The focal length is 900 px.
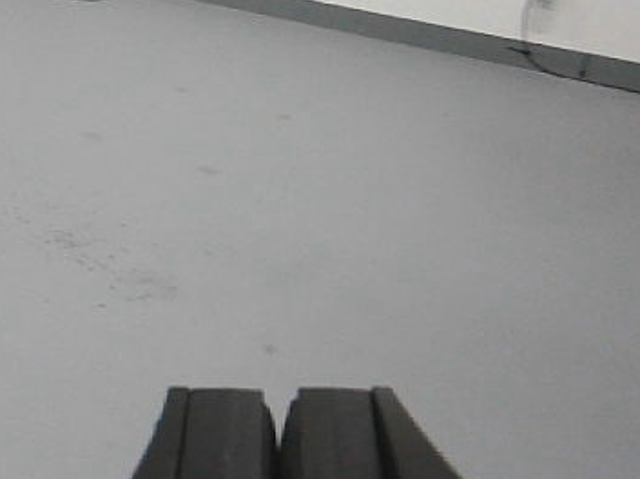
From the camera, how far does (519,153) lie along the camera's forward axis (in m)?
2.54

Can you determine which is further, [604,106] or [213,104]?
[604,106]

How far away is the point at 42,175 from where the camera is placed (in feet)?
6.84

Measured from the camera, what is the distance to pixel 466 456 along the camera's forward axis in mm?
1419

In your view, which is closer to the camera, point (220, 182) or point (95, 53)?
point (220, 182)

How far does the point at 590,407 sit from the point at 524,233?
2.026 feet

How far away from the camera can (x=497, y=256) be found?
6.571 ft

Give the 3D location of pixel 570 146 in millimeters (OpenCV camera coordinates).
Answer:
(716, -270, 2617)

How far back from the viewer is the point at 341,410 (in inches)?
5.54

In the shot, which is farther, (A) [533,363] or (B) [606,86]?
(B) [606,86]

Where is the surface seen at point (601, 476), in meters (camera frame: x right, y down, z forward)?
(0.430, 0.364, 1.424)

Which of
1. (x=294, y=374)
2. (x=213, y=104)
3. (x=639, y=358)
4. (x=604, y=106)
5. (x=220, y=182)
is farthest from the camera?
(x=604, y=106)

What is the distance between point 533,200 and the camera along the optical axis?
2.27 metres

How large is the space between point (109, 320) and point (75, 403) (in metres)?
0.24

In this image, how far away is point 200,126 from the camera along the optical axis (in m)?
2.45

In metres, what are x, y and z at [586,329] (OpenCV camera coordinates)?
(0.515, 0.174, 1.783)

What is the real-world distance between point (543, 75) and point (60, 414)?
2.31 m

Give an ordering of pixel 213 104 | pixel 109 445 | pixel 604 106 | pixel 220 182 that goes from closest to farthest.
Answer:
pixel 109 445 → pixel 220 182 → pixel 213 104 → pixel 604 106

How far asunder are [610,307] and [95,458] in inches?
42.75

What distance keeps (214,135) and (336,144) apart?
333 mm

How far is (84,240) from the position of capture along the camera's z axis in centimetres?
185.7

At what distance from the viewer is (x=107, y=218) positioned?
1.94m

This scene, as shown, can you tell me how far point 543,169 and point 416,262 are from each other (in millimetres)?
691
